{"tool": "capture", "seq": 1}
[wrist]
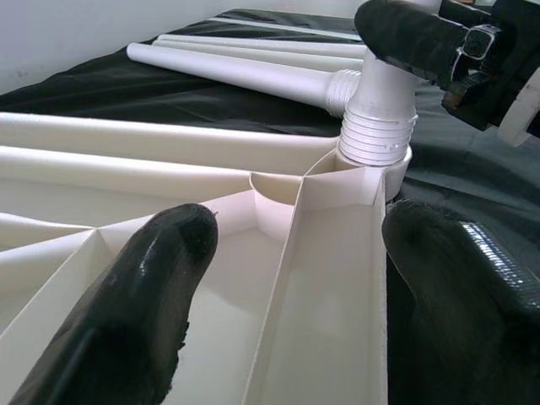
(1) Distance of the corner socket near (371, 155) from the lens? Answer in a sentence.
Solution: From where the picture was taken, the corner socket near (371, 155) is about 249 mm away.
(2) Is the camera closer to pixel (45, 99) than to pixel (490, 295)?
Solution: No.
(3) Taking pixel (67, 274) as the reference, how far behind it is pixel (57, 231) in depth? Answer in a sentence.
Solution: The depth gap between pixel (67, 274) and the farther pixel (57, 231) is 35 mm.
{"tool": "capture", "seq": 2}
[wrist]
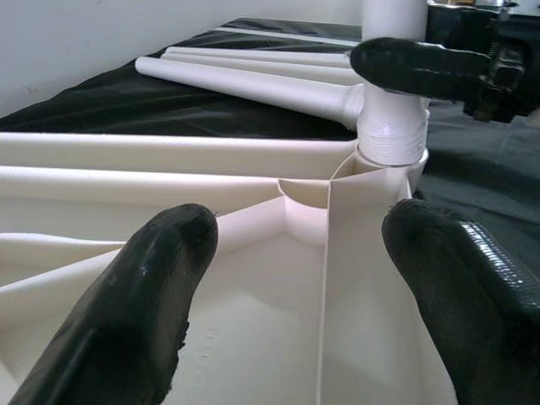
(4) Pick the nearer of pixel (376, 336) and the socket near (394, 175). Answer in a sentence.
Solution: When pixel (376, 336) and the socket near (394, 175) are compared by distance to the camera, the closer is pixel (376, 336).
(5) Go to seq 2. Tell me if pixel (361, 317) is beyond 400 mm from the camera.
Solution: No.
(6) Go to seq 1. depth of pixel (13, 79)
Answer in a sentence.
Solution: Looking through the camera, pixel (13, 79) is about 482 mm away.
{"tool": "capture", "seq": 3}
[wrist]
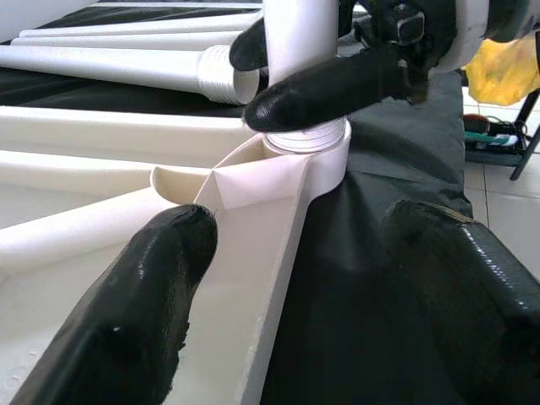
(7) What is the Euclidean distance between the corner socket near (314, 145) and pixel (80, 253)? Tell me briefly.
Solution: Straight-line distance, the corner socket near (314, 145) to pixel (80, 253): 139 mm.
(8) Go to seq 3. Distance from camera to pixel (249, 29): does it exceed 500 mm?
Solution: No.
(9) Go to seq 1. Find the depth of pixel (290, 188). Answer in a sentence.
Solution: The distance between the lens and pixel (290, 188) is 247 mm.
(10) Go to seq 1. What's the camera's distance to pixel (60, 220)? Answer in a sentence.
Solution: The photo places pixel (60, 220) at a depth of 251 mm.
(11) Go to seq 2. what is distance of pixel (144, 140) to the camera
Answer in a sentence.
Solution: The depth of pixel (144, 140) is 281 mm.
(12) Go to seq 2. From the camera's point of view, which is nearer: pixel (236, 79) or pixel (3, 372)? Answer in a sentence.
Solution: For pixel (236, 79) versus pixel (3, 372), closer to the camera is pixel (3, 372).
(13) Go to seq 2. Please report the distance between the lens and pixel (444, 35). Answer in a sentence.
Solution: Seen from the camera, pixel (444, 35) lies at a depth of 189 mm.
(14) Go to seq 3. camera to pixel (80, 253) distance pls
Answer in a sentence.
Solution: Pixel (80, 253) is at a depth of 184 mm.
